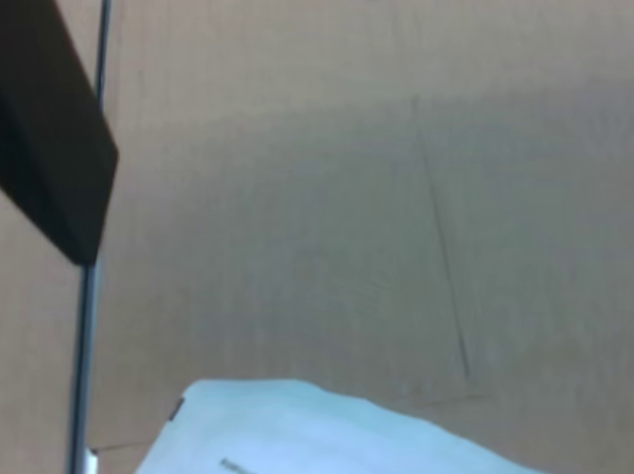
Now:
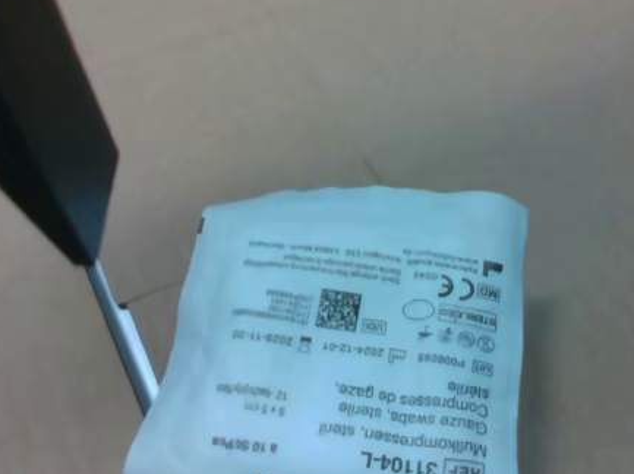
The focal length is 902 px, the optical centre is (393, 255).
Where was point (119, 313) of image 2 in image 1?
[83, 461]
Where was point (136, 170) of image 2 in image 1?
[181, 267]
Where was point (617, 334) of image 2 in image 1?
out of view
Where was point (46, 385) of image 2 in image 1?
out of view
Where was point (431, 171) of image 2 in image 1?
[540, 376]
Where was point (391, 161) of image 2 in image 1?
[493, 344]
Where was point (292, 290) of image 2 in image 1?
out of view
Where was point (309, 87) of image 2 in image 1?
[426, 208]
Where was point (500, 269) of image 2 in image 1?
out of view
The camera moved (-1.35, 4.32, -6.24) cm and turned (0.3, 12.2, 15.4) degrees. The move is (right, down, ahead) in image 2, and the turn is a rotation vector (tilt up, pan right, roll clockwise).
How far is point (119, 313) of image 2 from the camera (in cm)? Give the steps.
Match in image 1: (83, 461)
Lens distortion: small
Corrected for the turn = (83, 461) rotated by (-0.3, -12.2, -15.4) degrees = (-74, 596)
Disparity in y = 596 - 313 = 283 px
Pixels from centre = 596 - 255 = 341 px
Depth = (focal length * move down - pixels from centre * move ahead) / disparity = (902 * 4.32 - 341 * (-6.24)) / 283 = (3896.64 - (-2127.84)) / 283 = 6024.48 / 283 = 21.3 cm
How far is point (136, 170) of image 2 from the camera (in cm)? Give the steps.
Match in image 1: (181, 267)
Lens distortion: small
Corrected for the turn = (181, 267) rotated by (-0.3, -12.2, -15.4) degrees = (-21, 360)
Disparity in y = 360 - 170 = 190 px
Pixels from centre = 360 - 255 = 105 px
Depth = (focal length * move down - pixels from centre * move ahead) / disparity = (902 * 4.32 - 105 * (-6.24)) / 190 = (3896.64 - (-655.2)) / 190 = 4551.84 / 190 = 24.0 cm
